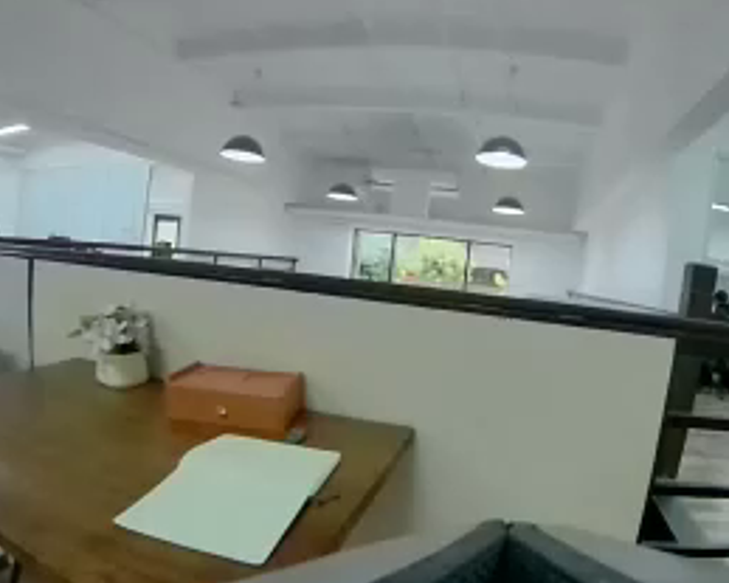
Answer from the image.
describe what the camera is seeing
A brown desk by a low partition holds a potted plant, a reddish-brown box and an open blank book, with a bright white room and hanging lamps beyond.
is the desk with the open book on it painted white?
No, it's brown wood.
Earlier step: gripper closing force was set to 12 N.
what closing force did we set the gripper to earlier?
The gripper closing force was set to 12 N.
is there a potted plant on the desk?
Yes, there is.
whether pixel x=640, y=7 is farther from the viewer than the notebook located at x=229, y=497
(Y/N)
Y
